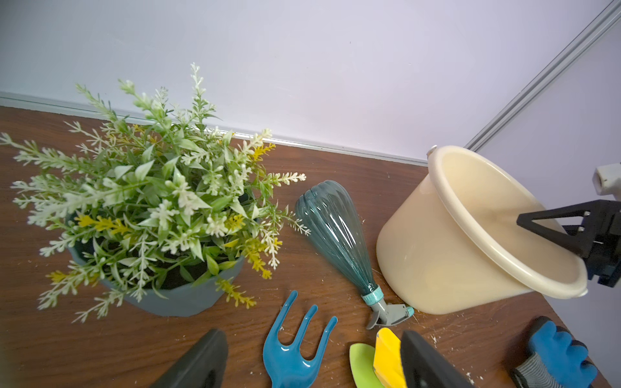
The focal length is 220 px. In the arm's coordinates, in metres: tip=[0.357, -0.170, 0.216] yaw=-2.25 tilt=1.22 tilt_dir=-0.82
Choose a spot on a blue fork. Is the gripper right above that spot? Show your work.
Blue fork: pixel (292, 371)
Spot straight below the gripper: (244, 381)
Gap right in the image ≈ 0.051 m
Gap up in the image ≈ 0.009 m
Image right, in the arm's axes = (cos(yaw), sin(yaw)) = (cos(-2.25), sin(-2.25)) = (-0.628, -0.778)
Image up, in the arm's axes = (-sin(yaw), cos(yaw)) = (0.778, -0.628)
Move = gap right * image right + gap up * image up = 0.051 * (-0.628, -0.778) + 0.009 * (0.778, -0.628) = (-0.025, -0.045) m
Goal = tip + move = (0.357, -0.170) + (-0.025, -0.045) = (0.332, -0.215) m
Length of the move = sqrt((-0.025)^2 + (-0.045)^2) = 0.051 m
Lined up (within 0.02 m)? 0.051 >= 0.02, so no
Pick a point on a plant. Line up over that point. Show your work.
Plant: pixel (162, 194)
Spot straight below the gripper: (244, 381)
Gap right in the image ≈ -0.085 m
Gap up in the image ≈ 0.062 m
Image right, in the arm's axes = (cos(yaw), sin(yaw)) = (cos(-2.25), sin(-2.25)) = (-0.628, -0.778)
Image up, in the arm's axes = (-sin(yaw), cos(yaw)) = (0.778, -0.628)
Move = gap right * image right + gap up * image up = -0.085 * (-0.628, -0.778) + 0.062 * (0.778, -0.628) = (0.102, 0.027) m
Goal = tip + move = (0.357, -0.170) + (0.102, 0.027) = (0.459, -0.143) m
Length of the move = sqrt(0.102^2 + 0.027^2) = 0.106 m
Lined up before moving (within 0.02 m)? 0.106 >= 0.02, so no
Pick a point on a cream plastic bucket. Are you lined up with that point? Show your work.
Cream plastic bucket: pixel (458, 257)
Spot straight below the gripper: (244, 381)
Gap right in the image ≈ 0.200 m
Gap up in the image ≈ 0.100 m
Image right, in the arm's axes = (cos(yaw), sin(yaw)) = (cos(-2.25), sin(-2.25)) = (-0.628, -0.778)
Image up, in the arm's axes = (-sin(yaw), cos(yaw)) = (0.778, -0.628)
Move = gap right * image right + gap up * image up = 0.200 * (-0.628, -0.778) + 0.100 * (0.778, -0.628) = (-0.048, -0.218) m
Goal = tip + move = (0.357, -0.170) + (-0.048, -0.218) = (0.309, -0.388) m
Length of the move = sqrt((-0.048)^2 + (-0.218)^2) = 0.223 m
Lined up (within 0.02 m)? 0.223 >= 0.02, so no
